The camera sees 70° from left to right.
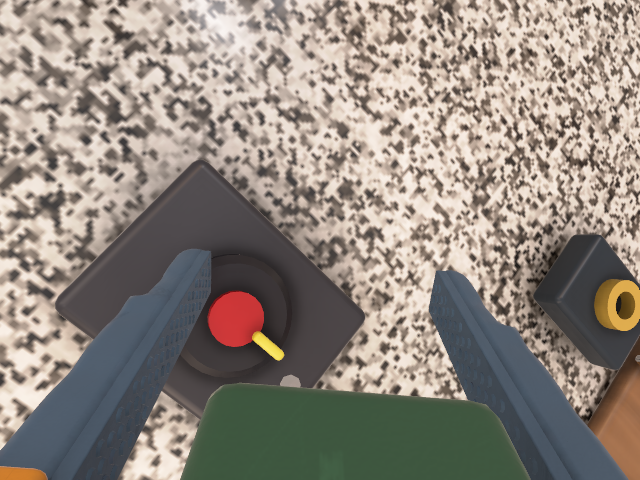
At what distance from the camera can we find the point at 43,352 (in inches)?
9.22

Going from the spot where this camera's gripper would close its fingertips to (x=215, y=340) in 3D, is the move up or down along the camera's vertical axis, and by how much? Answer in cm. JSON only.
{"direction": "down", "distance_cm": 3.3}

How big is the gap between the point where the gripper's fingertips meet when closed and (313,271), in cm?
8.1

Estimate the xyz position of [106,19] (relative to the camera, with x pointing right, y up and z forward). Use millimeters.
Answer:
(-114, 118, 244)

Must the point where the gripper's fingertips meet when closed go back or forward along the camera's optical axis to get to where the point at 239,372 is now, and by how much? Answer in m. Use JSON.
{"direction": "forward", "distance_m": 0.053}

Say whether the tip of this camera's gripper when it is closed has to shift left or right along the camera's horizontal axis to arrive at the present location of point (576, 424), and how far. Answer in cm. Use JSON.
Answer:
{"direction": "right", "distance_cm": 5.2}

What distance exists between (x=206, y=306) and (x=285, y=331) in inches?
1.64

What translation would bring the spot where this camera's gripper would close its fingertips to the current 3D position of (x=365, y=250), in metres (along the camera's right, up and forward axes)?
(0.029, 0.008, 0.132)

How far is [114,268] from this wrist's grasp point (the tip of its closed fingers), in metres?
0.11

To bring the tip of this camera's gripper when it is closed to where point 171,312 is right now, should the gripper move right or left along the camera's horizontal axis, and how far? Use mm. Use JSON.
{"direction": "left", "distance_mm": 41}

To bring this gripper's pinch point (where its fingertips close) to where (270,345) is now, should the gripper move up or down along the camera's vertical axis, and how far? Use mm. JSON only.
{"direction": "down", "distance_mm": 34}

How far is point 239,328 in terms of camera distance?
0.21 m

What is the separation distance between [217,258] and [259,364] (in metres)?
0.06

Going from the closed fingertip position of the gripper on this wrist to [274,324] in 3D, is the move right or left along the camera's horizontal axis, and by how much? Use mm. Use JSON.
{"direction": "left", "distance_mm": 23}

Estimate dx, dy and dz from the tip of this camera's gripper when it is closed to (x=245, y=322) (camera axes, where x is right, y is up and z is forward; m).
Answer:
(-0.036, -0.024, 0.048)

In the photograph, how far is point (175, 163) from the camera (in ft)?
0.84

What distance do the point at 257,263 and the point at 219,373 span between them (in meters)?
0.06

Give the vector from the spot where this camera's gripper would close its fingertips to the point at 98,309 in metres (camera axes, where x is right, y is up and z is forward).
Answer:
(-0.103, -0.017, 0.043)

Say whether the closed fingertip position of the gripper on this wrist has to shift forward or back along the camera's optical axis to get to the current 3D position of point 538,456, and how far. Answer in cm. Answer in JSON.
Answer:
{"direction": "back", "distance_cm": 8.1}

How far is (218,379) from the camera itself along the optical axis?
230mm
